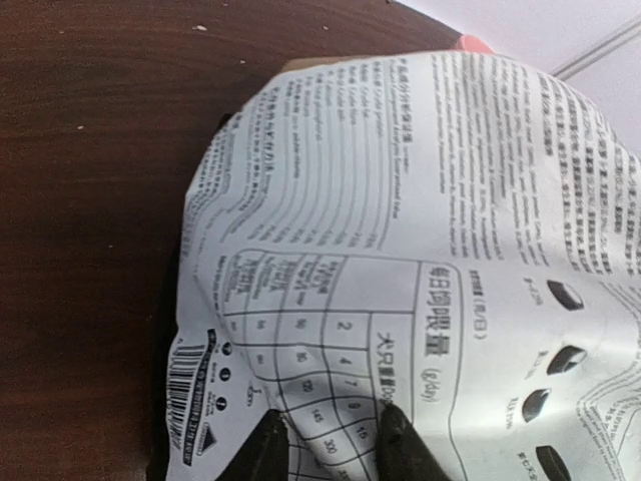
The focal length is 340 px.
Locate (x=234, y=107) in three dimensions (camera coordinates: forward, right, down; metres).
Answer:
(0.238, -0.073, -0.110)

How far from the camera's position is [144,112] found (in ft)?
0.665

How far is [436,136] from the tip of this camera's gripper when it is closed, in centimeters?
11.0

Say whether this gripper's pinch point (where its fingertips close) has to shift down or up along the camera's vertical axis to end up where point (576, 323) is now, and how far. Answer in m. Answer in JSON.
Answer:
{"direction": "up", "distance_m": 0.029}

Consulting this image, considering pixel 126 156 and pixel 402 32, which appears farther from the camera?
pixel 402 32

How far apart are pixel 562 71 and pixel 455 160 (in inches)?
32.22

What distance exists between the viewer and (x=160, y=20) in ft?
0.737

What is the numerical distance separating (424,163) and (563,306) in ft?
0.242

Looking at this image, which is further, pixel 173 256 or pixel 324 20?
pixel 324 20

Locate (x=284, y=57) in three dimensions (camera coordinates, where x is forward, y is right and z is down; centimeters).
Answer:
(27.5, -4.1, -17.7)

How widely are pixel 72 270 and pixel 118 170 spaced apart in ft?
0.230

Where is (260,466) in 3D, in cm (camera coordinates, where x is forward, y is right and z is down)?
(6.3, -1.5, 4.8)

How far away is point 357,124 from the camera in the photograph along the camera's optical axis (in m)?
0.130

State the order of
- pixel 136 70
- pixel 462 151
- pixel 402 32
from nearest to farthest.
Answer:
pixel 462 151 < pixel 136 70 < pixel 402 32

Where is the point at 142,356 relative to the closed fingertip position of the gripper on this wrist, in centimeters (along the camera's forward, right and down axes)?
(7.6, -10.9, 0.8)

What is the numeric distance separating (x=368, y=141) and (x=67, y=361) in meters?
0.197

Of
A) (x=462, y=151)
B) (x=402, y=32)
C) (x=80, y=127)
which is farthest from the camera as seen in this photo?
(x=402, y=32)

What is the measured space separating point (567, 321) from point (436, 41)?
1.572 ft

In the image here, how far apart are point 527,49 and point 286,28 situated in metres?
0.585

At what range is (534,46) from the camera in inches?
21.47

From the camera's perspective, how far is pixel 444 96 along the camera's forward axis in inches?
4.82

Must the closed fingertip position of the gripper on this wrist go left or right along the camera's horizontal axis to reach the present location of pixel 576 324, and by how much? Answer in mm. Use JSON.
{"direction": "right", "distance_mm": 79}

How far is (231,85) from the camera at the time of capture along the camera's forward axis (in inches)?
9.49

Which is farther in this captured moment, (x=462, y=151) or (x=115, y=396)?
(x=115, y=396)

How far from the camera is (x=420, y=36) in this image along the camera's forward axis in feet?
1.323

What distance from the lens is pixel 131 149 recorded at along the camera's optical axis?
0.193 metres

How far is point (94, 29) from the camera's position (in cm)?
19.4
